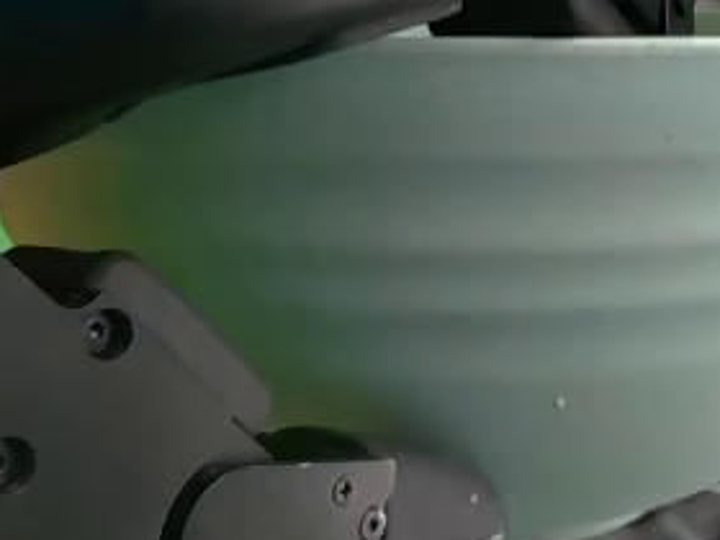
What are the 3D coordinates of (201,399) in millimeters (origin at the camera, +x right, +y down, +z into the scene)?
(-18, 15, 122)

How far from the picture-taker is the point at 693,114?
0.134m

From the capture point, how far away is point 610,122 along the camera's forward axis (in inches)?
5.26

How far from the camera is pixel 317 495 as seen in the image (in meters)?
0.135

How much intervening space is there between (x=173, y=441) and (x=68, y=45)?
52 millimetres

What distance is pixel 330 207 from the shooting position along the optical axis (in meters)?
0.144

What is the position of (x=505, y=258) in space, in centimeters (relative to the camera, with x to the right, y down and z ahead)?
(2.1, -0.2, 14.4)

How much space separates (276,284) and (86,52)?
0.234 ft

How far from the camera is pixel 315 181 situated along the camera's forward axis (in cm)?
14.1

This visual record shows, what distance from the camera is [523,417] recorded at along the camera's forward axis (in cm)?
16.1

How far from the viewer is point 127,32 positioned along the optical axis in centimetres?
8.5

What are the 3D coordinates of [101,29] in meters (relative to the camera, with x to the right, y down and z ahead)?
(-0.020, -0.019, 0.084)

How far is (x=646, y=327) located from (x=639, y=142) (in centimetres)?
3.2

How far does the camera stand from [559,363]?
155 millimetres

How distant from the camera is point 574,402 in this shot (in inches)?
6.26
